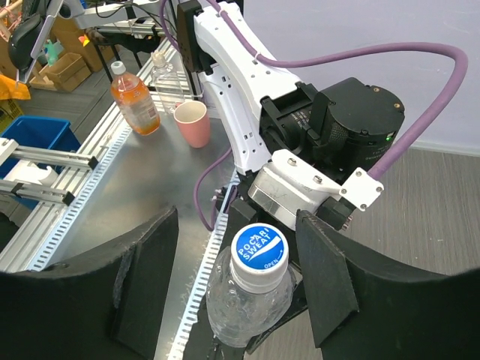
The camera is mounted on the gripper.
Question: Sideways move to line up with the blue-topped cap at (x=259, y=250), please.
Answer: Right 12 mm.

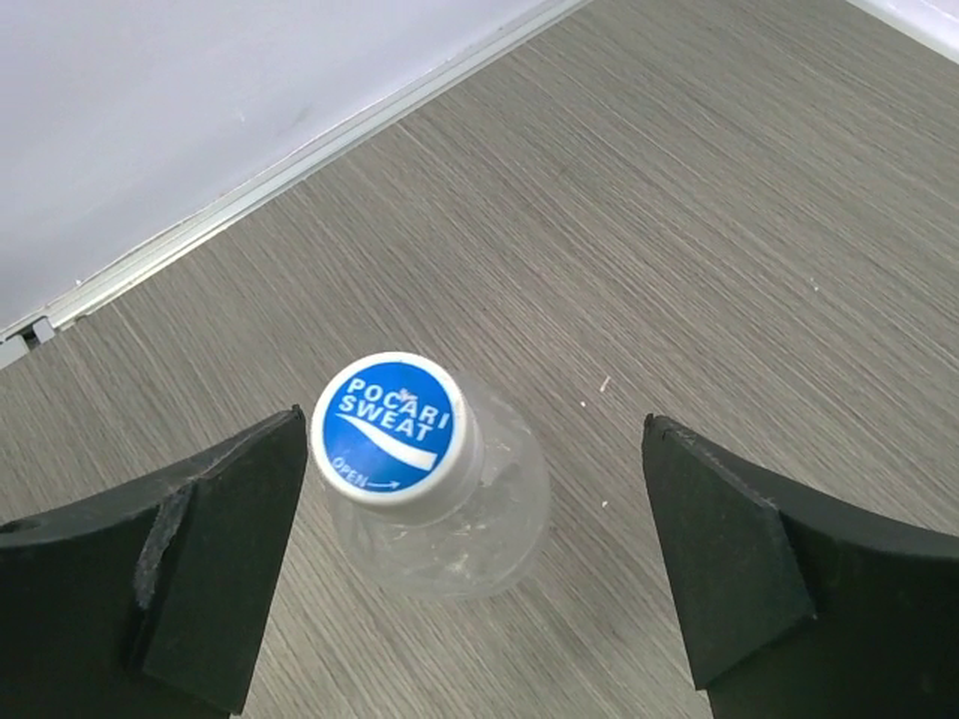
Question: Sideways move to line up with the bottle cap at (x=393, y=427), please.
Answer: Left 12 mm.

